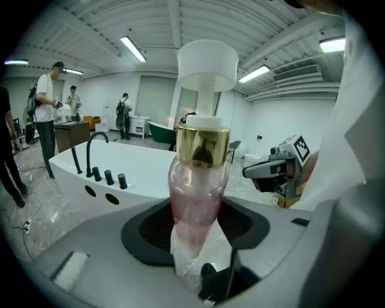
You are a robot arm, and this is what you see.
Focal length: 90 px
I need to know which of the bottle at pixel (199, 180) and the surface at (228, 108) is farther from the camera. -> the surface at (228, 108)
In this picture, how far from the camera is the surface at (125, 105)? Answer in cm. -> Close to 247.7 cm.
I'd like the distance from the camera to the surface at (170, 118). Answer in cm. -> It's roughly 354.8 cm from the lens.
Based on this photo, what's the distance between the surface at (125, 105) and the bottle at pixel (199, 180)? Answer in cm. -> It comes to 379.0 cm.
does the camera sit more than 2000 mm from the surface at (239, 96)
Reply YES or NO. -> YES
